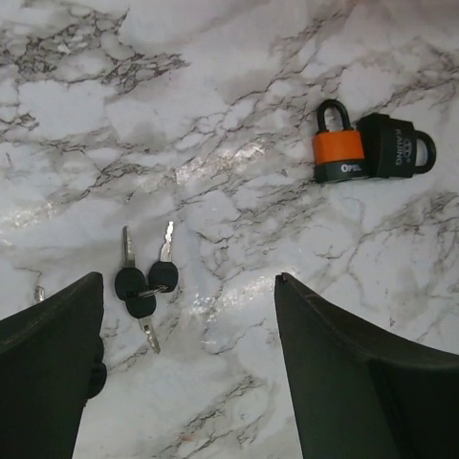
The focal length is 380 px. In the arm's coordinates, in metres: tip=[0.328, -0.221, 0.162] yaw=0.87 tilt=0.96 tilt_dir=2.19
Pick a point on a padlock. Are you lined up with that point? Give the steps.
Padlock: pixel (338, 150)
Where the gripper would land if lowered straight down: (135, 267)
Gap right in the image ≈ 0.166 m
Gap up in the image ≈ 0.095 m
Image right, in the arm's axes = (cos(yaw), sin(yaw)) = (cos(0.87), sin(0.87)) = (0.645, 0.764)
Image up, in the arm's axes = (-sin(yaw), cos(yaw)) = (-0.764, 0.645)
Move = gap right × image right + gap up × image up = 0.166 × (0.645, 0.764) + 0.095 × (-0.764, 0.645) = (0.034, 0.188) m
Goal = tip + move = (0.328, -0.221) + (0.034, 0.188) = (0.362, -0.033) m
Distance to move = √(0.034² + 0.188²) = 0.191 m
Lined up (within 0.02 m)? 0.191 ≥ 0.02, so no
